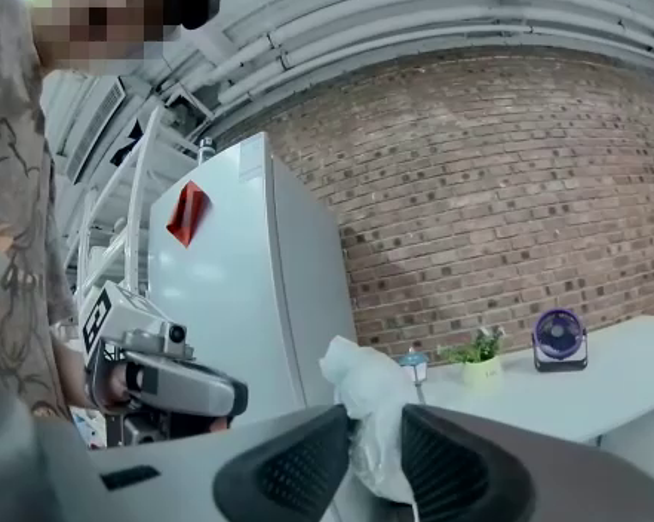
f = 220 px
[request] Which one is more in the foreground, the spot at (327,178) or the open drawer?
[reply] not in the image
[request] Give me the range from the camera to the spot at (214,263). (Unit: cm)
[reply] 52.7 cm
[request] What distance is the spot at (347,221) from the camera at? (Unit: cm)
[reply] 108.6 cm
